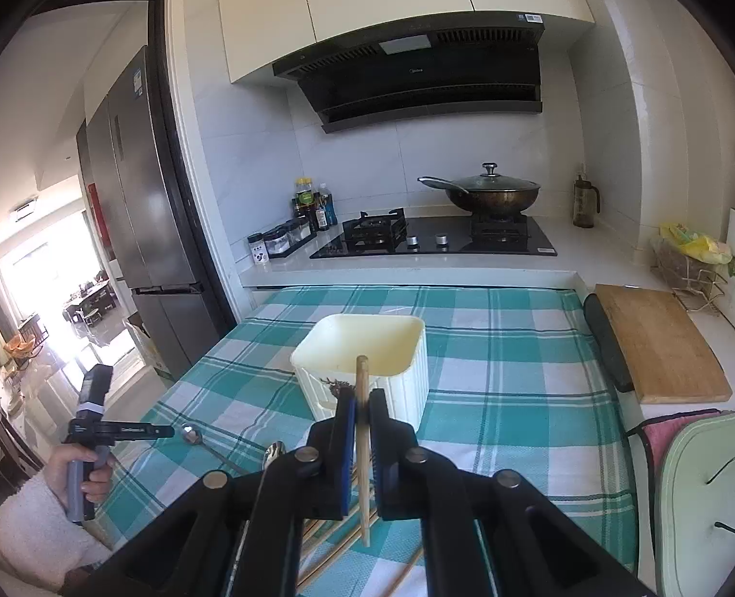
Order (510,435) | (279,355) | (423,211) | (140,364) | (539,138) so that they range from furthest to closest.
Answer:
(140,364) → (423,211) → (539,138) → (279,355) → (510,435)

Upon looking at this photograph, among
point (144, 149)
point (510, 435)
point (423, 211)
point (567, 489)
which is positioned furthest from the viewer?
point (423, 211)

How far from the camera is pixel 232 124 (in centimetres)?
86.1

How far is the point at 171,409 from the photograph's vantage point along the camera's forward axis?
47.5 centimetres

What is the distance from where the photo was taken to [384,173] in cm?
119.5

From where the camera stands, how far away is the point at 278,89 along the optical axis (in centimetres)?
105.7

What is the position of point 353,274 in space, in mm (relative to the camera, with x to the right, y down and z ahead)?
(-36, -64, 803)

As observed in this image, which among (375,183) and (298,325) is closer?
(298,325)

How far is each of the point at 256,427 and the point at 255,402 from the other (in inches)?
2.59

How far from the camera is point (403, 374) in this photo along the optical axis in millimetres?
311

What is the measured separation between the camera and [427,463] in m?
0.07

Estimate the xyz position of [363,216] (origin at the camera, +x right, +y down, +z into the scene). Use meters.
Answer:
(-0.014, -0.316, 1.115)

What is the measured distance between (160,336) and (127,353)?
9.736 ft

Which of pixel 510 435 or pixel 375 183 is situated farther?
pixel 375 183

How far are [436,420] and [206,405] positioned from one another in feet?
1.37

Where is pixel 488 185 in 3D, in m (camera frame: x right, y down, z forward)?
(0.344, -0.325, 0.752)

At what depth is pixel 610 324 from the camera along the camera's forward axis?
0.38 m

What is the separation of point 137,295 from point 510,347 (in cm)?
173.4

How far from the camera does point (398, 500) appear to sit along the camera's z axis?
61 mm

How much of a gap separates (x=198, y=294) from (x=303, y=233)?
0.48 m

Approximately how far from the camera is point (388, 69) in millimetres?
808

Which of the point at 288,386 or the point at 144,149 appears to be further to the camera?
the point at 144,149

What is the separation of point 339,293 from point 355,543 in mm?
623
